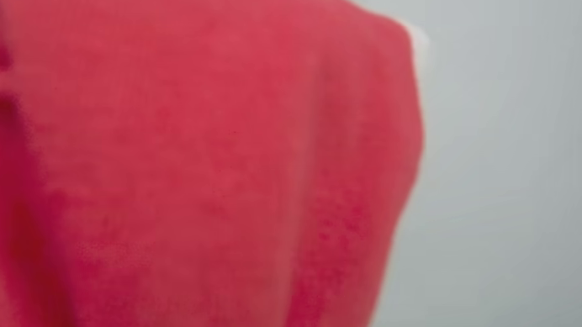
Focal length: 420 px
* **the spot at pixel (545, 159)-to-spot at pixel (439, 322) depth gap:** 137 millimetres
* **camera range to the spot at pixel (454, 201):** 589 millimetres
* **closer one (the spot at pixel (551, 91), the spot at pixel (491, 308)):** the spot at pixel (551, 91)
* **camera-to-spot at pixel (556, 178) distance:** 528 millimetres
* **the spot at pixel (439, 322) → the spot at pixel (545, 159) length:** 285 millimetres
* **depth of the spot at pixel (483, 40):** 507 millimetres
